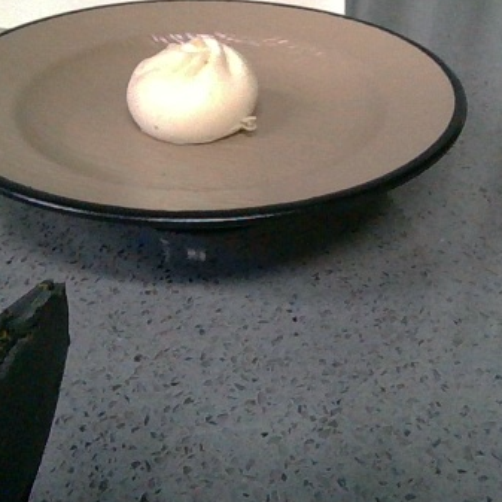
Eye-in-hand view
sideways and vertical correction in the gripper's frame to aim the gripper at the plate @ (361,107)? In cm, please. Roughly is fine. Aligning the claw with the plate @ (361,107) in gripper coordinates takes 4 centimetres right and 4 centimetres down.
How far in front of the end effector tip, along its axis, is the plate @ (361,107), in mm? 177 millimetres more.
